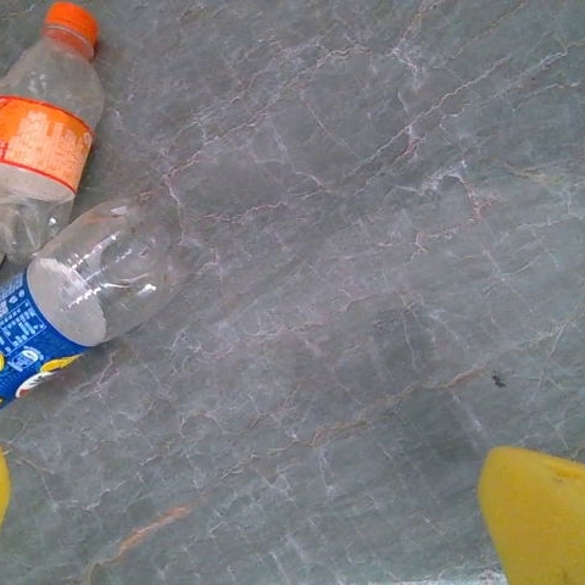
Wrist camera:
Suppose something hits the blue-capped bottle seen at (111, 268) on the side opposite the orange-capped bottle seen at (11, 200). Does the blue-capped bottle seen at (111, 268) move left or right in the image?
Left.
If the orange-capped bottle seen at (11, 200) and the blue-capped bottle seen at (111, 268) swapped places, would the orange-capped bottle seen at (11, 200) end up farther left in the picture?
No.
